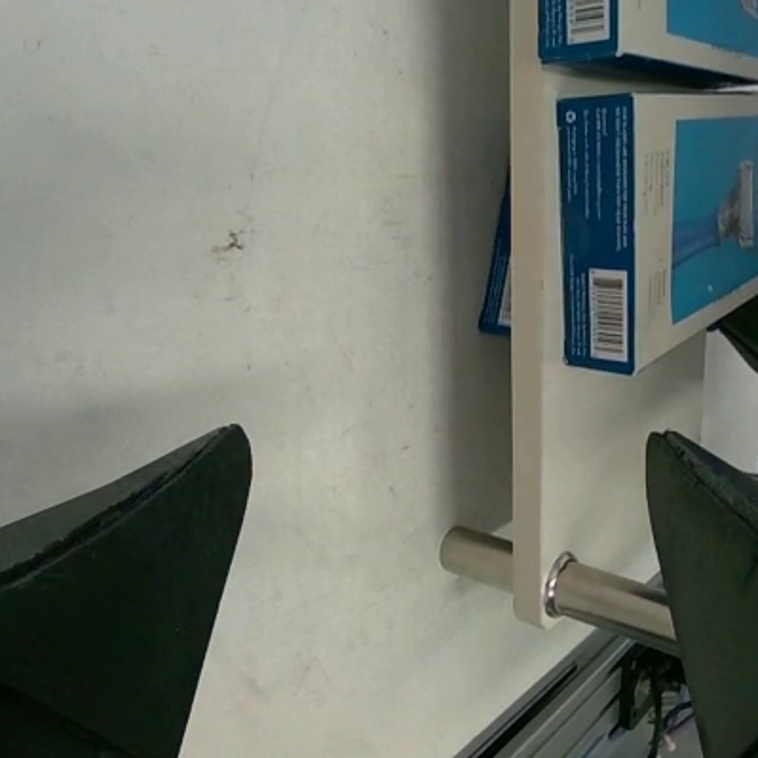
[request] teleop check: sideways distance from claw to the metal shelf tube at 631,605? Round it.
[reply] 3 in to the right to line up with the metal shelf tube at 631,605.
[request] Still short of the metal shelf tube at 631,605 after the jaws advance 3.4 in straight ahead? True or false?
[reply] false
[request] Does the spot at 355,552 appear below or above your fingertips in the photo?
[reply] In the photo, the spot at 355,552 is below the fingertips.
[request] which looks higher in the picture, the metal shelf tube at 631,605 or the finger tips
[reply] In the picture, the finger tips appear higher than the metal shelf tube at 631,605.
